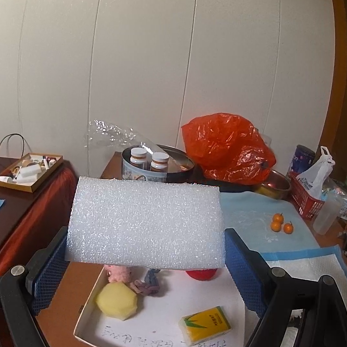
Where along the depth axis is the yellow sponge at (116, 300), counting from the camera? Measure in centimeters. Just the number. 25.5
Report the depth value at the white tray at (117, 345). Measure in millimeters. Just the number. 207
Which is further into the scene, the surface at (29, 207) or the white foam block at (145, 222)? surface at (29, 207)
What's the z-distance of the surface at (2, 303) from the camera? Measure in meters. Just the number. 0.039
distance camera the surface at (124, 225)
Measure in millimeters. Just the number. 102
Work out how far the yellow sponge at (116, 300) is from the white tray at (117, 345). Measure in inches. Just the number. 3.0
